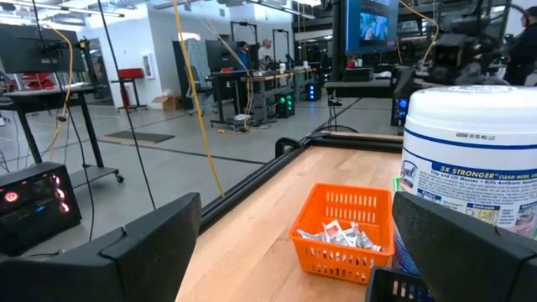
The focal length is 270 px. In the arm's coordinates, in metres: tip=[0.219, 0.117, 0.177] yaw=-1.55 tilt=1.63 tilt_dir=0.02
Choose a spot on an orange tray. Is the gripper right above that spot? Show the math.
Orange tray: at (341, 236)
Spot straight below the gripper: below the picture
Error right in the picture ≈ 0.068 m
Error up in the picture ≈ 0.210 m
Picture right, in the arm's axes = (cos(yaw), sin(yaw)) = (cos(-1.55), sin(-1.55)) = (0.021, -1.000)
Picture up, in the arm's axes = (-sin(yaw), cos(yaw)) = (1.000, 0.021)
Move = error right · picture right + error up · picture up = 0.068 · (0.021, -1.000) + 0.210 · (1.000, 0.021) = (0.211, -0.064) m
New position = tip + move = (0.219, 0.117) + (0.211, -0.064) = (0.430, 0.053) m
Distance to move = √(0.211² + (-0.064)²) = 0.220 m
Lined up (within 0.02 m)? 0.220 ≥ 0.02, so no
